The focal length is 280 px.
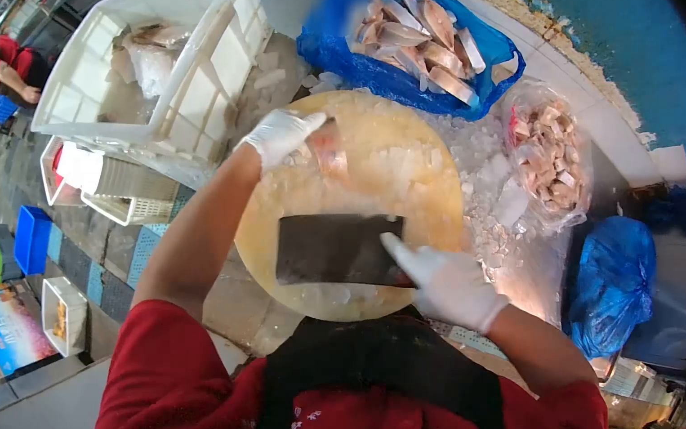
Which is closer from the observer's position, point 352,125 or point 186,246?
point 186,246

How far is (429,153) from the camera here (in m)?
0.452

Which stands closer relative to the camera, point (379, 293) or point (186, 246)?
point (186, 246)

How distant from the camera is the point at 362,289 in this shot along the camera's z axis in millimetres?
440

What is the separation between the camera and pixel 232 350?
1170 mm

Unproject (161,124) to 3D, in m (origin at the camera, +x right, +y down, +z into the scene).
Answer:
(-0.236, -0.126, 0.296)

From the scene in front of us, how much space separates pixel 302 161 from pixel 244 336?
114.0 centimetres

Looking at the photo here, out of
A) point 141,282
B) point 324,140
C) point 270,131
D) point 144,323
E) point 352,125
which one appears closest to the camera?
point 144,323

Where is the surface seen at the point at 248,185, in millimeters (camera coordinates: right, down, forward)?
(-113, -36, 320)

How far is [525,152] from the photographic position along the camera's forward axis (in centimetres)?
46.7

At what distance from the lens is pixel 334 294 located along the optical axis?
0.440 m

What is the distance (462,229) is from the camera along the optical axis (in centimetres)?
47.6

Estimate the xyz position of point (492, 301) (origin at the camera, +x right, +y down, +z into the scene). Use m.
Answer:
(0.183, 0.099, 0.286)

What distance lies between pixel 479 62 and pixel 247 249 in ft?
1.785

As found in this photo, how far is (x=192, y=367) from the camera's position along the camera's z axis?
0.544 ft

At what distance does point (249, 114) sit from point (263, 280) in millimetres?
325

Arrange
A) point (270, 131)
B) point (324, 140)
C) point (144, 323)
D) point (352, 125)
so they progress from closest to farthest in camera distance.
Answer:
point (144, 323), point (270, 131), point (324, 140), point (352, 125)

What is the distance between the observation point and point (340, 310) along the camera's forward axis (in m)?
0.438

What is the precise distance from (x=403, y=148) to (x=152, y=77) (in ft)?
1.842

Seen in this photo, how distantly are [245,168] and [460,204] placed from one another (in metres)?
0.362

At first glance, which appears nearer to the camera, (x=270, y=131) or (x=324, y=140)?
(x=270, y=131)

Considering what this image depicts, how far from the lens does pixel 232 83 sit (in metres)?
0.447

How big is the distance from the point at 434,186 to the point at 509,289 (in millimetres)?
274
